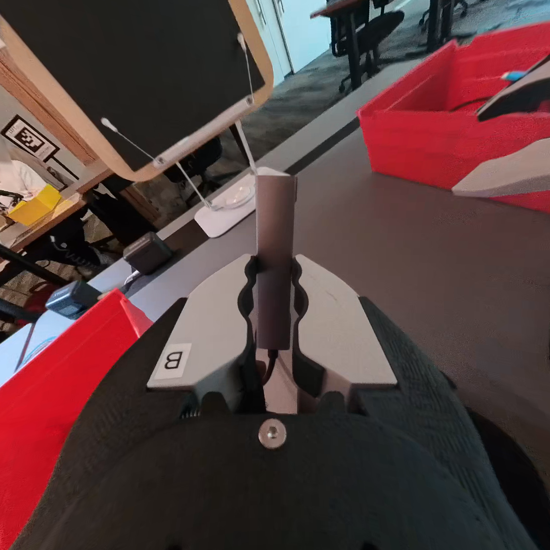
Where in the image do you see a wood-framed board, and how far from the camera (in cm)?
(119, 74), 34.8 cm

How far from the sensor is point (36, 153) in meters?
2.068

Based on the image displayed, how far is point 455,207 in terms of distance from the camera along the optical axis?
299mm

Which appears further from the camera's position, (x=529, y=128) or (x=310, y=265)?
(x=529, y=128)

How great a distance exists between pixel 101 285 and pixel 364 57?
3.730 metres

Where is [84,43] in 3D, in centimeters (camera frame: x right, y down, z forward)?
(-26.8, -32.6, 32.6)

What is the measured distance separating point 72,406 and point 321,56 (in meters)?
5.799

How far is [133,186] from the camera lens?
233.9 centimetres

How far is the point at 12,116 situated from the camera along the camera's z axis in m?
2.082

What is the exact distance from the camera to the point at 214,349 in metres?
0.076

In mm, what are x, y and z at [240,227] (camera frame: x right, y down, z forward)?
(-71, -97, 473)

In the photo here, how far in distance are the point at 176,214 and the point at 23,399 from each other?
7.915 ft

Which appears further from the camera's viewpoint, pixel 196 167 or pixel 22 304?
pixel 22 304

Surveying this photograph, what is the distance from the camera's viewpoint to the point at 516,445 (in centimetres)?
15.7

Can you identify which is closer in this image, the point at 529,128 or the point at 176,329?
the point at 176,329

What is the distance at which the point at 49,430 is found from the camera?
307 millimetres

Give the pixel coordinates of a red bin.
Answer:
(431,131)

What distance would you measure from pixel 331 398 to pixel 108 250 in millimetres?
2734

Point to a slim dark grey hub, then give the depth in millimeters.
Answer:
[275,238], 135 millimeters

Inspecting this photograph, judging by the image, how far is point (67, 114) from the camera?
0.348m
